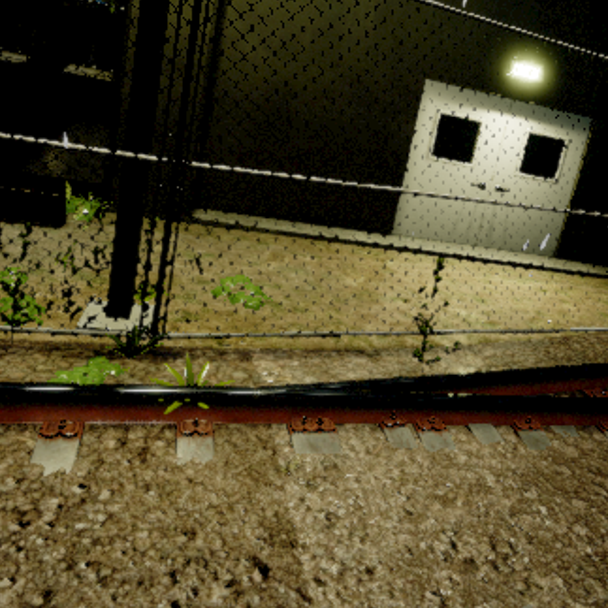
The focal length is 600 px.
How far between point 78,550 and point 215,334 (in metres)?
2.33

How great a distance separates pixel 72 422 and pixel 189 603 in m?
1.37

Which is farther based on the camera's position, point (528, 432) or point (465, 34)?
point (465, 34)

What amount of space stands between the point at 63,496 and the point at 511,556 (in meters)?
2.29

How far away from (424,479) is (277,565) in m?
1.10

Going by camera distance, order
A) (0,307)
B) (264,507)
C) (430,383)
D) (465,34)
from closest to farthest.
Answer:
(264,507), (430,383), (0,307), (465,34)

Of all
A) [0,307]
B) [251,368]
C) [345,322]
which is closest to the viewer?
[251,368]

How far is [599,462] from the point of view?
13.5ft

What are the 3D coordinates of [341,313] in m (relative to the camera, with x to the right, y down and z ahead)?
(0.45, 0.08, 6.43)

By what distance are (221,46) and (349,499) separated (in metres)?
6.61

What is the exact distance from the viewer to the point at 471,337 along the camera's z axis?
20.8 feet

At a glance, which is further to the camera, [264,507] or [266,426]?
[266,426]

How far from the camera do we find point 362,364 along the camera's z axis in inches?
205

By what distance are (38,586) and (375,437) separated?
197 cm

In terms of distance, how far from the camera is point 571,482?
3.87m

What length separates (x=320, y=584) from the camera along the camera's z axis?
9.80ft

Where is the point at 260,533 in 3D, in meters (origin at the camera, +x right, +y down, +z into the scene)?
(-0.17, 1.11, 3.25)

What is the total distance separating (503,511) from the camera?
3.57m

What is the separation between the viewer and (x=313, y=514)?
340cm

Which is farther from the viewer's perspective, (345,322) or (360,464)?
(345,322)

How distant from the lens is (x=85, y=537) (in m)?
3.14

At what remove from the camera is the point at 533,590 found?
305cm

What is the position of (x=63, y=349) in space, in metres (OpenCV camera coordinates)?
(-1.66, 0.29, 4.84)
